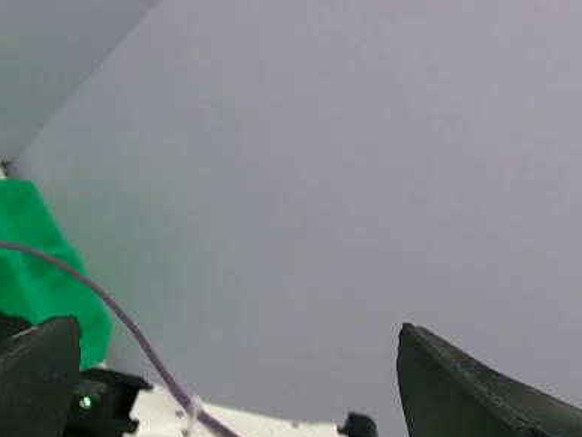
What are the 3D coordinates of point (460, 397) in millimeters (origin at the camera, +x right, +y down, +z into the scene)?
(29, 31, 101)

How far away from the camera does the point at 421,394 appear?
0.125 metres

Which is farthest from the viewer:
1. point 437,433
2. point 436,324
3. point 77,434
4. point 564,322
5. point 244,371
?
point 244,371

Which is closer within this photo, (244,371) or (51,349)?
(51,349)

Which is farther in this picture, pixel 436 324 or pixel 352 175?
pixel 352 175

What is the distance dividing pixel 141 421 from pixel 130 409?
0.016 m

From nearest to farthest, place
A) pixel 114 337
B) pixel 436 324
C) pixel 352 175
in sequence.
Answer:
pixel 436 324 → pixel 352 175 → pixel 114 337

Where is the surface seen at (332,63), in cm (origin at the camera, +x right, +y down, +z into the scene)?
(5.6, -20.9, 82.2)

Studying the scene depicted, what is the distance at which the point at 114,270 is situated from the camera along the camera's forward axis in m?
0.965

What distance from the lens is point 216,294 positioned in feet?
2.910

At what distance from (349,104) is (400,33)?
0.353ft

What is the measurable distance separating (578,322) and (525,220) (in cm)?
13.3

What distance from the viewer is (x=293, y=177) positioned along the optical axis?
0.840 metres

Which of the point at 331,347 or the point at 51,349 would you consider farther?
the point at 331,347

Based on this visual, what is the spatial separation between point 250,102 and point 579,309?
1.682 feet

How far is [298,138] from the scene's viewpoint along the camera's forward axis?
0.840 m

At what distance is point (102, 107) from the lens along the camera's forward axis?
98.0 cm

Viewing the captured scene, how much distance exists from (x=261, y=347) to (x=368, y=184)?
0.928 ft

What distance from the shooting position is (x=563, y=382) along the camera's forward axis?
2.290ft

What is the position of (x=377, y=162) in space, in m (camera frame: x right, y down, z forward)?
(0.114, -0.073, 0.794)

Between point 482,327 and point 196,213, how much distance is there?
44.2 centimetres

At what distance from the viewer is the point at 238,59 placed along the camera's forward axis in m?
0.880

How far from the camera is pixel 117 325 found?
956 millimetres
